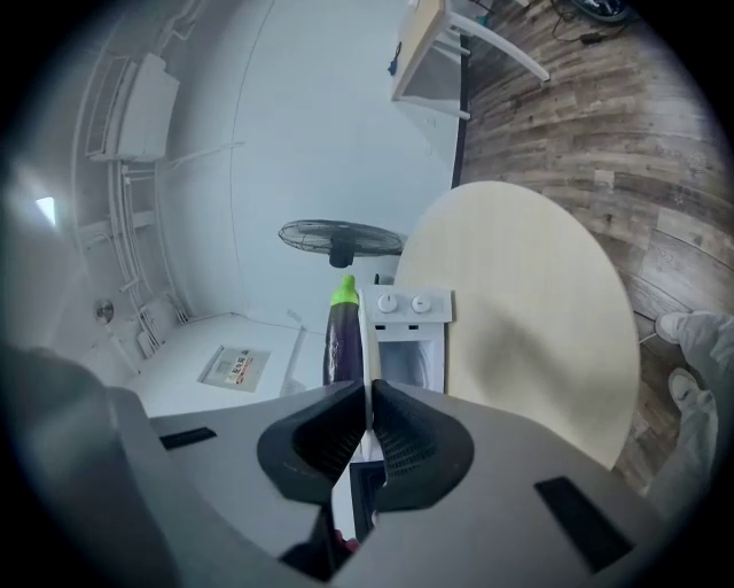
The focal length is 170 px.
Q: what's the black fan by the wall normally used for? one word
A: Cooling
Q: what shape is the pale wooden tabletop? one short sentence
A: The tabletop is round.
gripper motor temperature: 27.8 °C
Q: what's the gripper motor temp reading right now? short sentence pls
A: The gripper motor temperature reads 27.8 °C.
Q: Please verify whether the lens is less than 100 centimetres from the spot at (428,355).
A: Yes
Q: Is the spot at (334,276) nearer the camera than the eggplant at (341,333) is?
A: No
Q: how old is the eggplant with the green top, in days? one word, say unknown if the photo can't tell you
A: Unknown
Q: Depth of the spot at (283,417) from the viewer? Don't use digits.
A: Six centimetres
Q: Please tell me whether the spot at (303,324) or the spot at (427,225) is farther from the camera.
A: The spot at (303,324)
